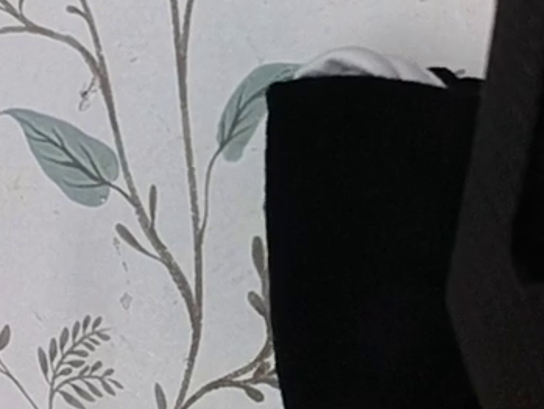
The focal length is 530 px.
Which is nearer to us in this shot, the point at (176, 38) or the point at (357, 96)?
Comparing the point at (176, 38) with the point at (357, 96), the nearer to the camera is the point at (357, 96).
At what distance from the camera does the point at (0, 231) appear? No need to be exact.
The z-distance from the camera to the point at (0, 231) is 12 centimeters.
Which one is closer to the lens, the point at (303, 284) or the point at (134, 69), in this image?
Between the point at (134, 69) and the point at (303, 284), the nearer to the camera turns out to be the point at (303, 284).
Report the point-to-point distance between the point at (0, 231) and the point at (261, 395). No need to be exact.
The point at (261, 395) lies at a distance from the point at (0, 231) of about 7 centimeters.
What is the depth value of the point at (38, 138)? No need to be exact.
The point at (38, 138) has a depth from the camera of 11 centimeters.
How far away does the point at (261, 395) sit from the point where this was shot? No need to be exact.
The camera sees the point at (261, 395) at a depth of 11 centimeters.
